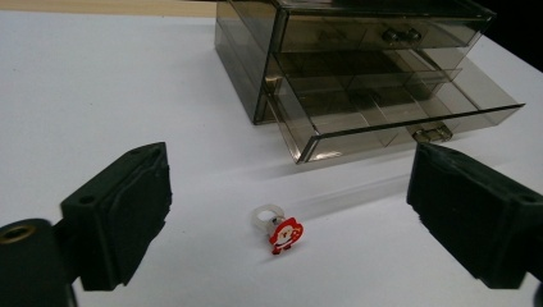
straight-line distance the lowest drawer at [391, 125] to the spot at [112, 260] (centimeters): 18.1
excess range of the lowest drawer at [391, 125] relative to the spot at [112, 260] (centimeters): 12.9
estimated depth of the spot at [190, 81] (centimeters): 27.4
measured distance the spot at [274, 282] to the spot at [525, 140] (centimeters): 35.5
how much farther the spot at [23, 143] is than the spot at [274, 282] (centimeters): 2.6
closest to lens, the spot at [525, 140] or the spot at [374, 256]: spot at [374, 256]
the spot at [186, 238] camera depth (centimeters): 17.3
